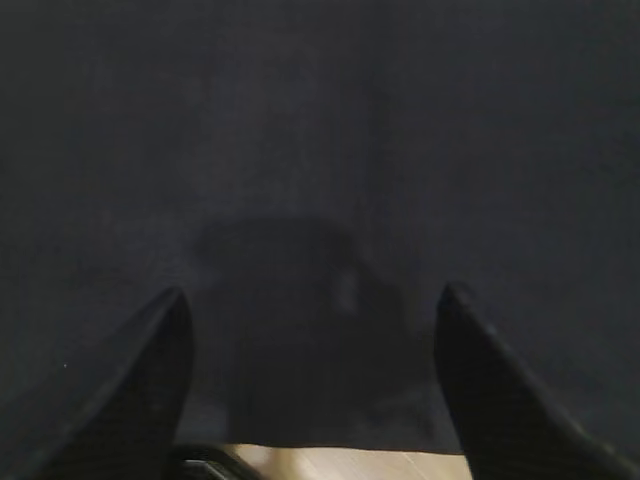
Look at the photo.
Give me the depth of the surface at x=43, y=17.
About 31.8 centimeters.

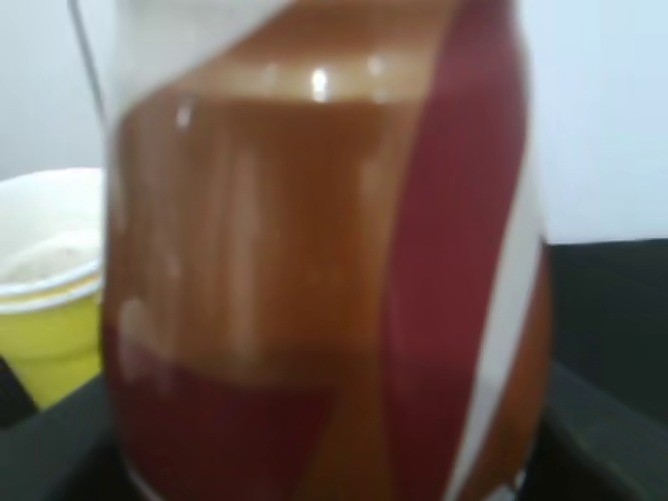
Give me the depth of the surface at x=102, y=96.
About 22.7 centimeters.

